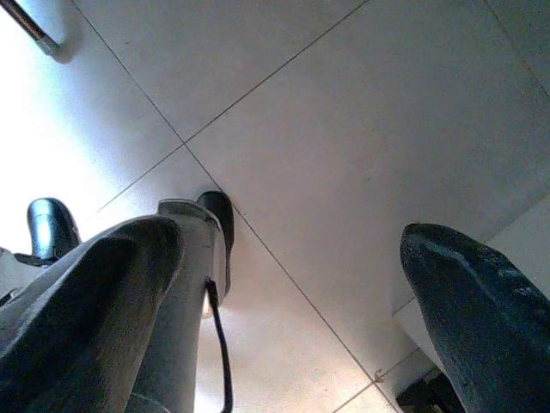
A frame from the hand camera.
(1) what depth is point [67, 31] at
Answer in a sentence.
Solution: Measured from the camera, point [67, 31] is 57.2 cm away.
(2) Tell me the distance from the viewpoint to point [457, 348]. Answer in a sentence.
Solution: Seen from the camera, point [457, 348] lies at a depth of 7.5 cm.
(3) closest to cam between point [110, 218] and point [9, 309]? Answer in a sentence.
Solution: The nearer to the camera, of point [110, 218] and point [9, 309], is point [9, 309].
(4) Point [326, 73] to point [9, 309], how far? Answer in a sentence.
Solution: The vector from point [326, 73] to point [9, 309] has a length of 60.3 cm.
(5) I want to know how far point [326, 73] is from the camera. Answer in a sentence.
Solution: In this image, the depth of point [326, 73] is roughly 59.9 cm.
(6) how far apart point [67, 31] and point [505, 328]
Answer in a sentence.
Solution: The estimated distance from point [505, 328] to point [67, 31] is 70.9 cm.
